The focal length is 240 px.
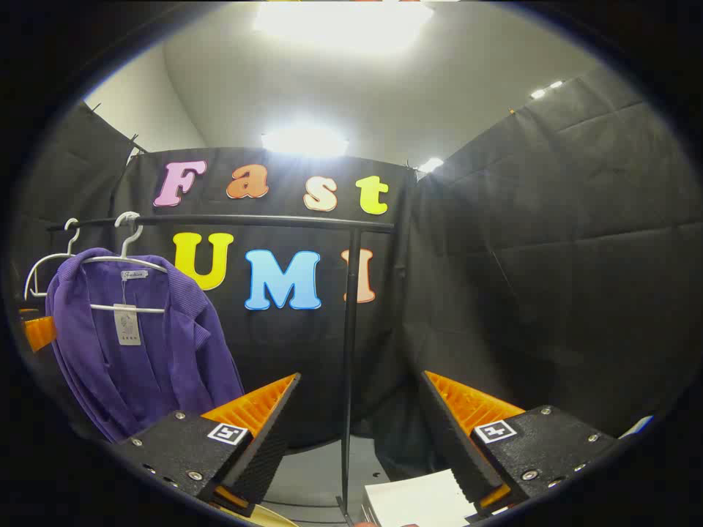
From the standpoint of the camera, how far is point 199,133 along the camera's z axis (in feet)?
7.441

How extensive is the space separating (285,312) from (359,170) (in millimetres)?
996

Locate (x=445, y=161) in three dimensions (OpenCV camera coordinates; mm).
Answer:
(479, -605, 1041)

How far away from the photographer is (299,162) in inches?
47.82

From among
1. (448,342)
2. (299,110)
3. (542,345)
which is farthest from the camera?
(299,110)

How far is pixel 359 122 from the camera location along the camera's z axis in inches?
95.44

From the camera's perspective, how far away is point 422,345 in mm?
933

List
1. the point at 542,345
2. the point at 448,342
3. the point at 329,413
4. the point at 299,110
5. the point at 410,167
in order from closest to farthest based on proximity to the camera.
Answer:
the point at 542,345, the point at 448,342, the point at 329,413, the point at 410,167, the point at 299,110

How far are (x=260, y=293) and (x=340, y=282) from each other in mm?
401

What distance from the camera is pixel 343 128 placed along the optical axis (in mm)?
2565

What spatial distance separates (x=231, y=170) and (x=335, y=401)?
1571mm

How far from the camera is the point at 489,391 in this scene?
56.7cm

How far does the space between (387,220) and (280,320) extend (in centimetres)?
83.3

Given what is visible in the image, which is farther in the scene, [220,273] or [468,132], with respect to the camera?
[468,132]

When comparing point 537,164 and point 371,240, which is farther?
point 371,240

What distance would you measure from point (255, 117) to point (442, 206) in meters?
2.688

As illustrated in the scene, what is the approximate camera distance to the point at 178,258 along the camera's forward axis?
92.3 cm

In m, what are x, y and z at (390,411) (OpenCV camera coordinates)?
(0.218, 0.984, 1.105)

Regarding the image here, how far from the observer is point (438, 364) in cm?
82.1

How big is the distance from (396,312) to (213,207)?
115.5 centimetres

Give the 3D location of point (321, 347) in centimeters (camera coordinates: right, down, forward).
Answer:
(-15.2, 47.3, 109.8)

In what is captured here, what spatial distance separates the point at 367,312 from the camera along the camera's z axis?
1.190m

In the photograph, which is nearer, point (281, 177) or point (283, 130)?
point (281, 177)
